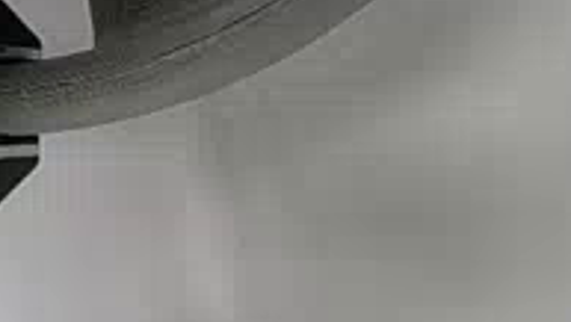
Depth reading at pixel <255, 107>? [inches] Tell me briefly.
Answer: 10.3 inches, roughly.
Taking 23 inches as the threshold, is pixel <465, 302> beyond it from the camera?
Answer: nope
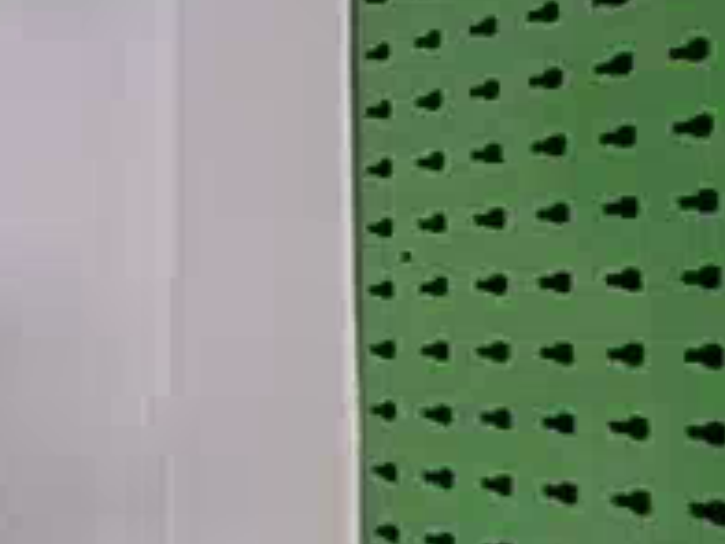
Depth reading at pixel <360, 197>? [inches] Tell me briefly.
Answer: 26.5 inches, roughly.
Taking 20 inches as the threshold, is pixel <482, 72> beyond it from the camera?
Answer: yep
